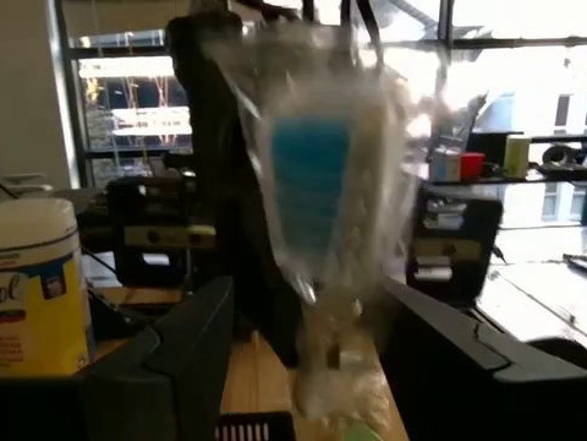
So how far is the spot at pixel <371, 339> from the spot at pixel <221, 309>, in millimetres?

40 mm

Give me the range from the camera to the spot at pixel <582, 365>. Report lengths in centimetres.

46.4 cm

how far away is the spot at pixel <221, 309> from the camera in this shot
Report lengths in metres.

0.084 m

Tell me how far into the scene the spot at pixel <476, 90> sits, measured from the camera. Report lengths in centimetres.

341.4 cm

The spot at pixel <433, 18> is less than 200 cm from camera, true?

no

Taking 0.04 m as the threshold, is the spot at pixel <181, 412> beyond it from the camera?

yes

